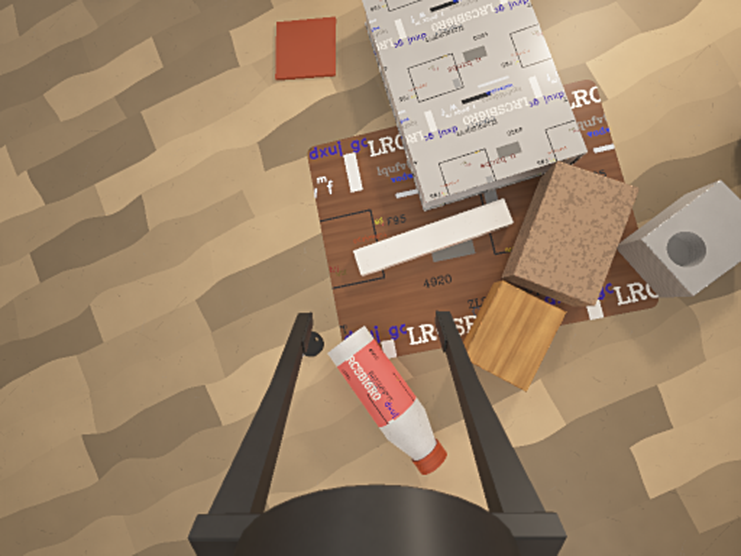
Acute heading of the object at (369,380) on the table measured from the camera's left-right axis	54 degrees
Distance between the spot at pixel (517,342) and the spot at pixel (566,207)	4.9 in
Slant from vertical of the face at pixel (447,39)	90 degrees
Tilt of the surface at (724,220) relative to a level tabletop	0 degrees
